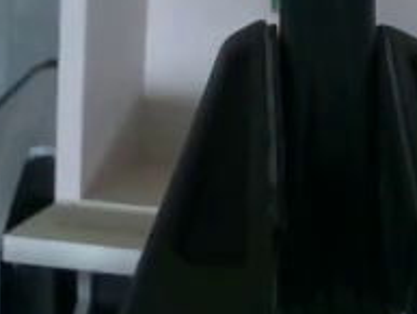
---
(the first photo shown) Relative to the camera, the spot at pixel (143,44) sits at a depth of 613 mm.
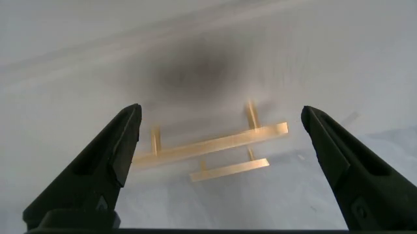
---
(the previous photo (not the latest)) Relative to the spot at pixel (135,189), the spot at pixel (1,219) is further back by 252 mm.
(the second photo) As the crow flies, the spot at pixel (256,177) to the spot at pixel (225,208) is 124 mm.
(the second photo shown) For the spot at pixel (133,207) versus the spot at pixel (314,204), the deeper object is the spot at pixel (133,207).
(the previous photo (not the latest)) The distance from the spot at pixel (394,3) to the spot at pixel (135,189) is 260 mm.
